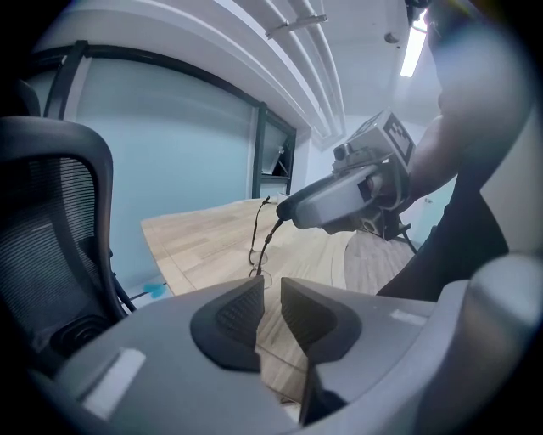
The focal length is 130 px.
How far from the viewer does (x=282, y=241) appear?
430 millimetres

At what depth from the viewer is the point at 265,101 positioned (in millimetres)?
1304

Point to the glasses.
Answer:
(254, 254)

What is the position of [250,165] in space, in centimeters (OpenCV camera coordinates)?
(-26.8, -63.1, 152.2)

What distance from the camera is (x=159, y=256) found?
269 millimetres

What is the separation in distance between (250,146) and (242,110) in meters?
0.44

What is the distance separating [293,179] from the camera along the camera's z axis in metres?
2.41

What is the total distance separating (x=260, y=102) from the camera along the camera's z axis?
1.31 meters

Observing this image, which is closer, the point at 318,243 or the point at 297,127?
the point at 318,243

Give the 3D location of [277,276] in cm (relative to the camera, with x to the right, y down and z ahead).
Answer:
(1.1, 13.8, 27.3)

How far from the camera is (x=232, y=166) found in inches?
51.98

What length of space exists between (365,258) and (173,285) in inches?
91.85

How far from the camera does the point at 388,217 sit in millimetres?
126

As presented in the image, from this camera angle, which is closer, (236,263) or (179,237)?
(236,263)

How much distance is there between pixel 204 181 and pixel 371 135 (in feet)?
4.07

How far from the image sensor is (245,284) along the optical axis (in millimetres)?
95

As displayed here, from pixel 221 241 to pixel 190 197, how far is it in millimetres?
860

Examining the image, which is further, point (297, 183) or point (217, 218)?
point (297, 183)
